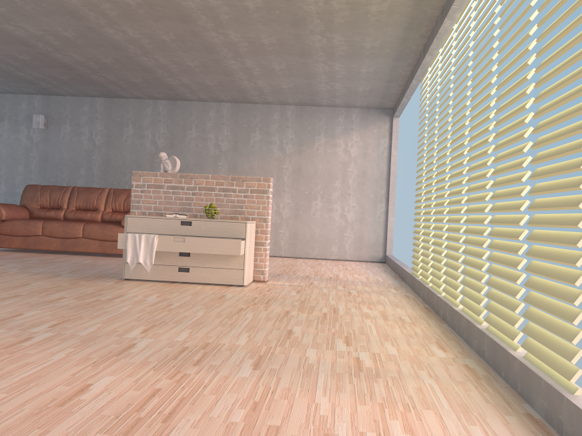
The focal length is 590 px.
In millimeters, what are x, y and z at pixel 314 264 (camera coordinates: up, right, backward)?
(-670, 334, -8545)

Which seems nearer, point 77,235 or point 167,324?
point 167,324

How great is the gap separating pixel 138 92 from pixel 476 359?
753 cm

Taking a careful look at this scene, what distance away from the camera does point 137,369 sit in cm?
253

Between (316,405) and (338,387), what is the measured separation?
26cm

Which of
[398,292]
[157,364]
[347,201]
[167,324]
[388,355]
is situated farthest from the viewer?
[347,201]

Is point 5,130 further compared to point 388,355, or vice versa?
point 5,130

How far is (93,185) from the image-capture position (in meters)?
9.85

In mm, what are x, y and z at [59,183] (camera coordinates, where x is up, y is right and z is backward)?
(568, -3827, -9895)

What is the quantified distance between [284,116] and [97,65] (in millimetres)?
3094

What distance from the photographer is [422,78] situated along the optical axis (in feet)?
22.0

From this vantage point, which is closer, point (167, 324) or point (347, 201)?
point (167, 324)

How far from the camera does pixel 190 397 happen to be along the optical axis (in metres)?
2.18

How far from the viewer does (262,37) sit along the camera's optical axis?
599 cm

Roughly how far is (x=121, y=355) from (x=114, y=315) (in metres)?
1.04

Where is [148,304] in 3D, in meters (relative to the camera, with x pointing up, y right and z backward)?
(-0.62, -1.02, -4.26)

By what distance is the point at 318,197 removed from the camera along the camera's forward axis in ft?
31.3

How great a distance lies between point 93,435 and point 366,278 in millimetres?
5291

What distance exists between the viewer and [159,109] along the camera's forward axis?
9.76m

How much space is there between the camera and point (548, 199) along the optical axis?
7.53 ft

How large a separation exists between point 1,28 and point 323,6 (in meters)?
3.48

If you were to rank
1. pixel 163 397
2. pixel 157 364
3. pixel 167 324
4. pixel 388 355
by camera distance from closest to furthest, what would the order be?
pixel 163 397 → pixel 157 364 → pixel 388 355 → pixel 167 324

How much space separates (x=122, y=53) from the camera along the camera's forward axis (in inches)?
272
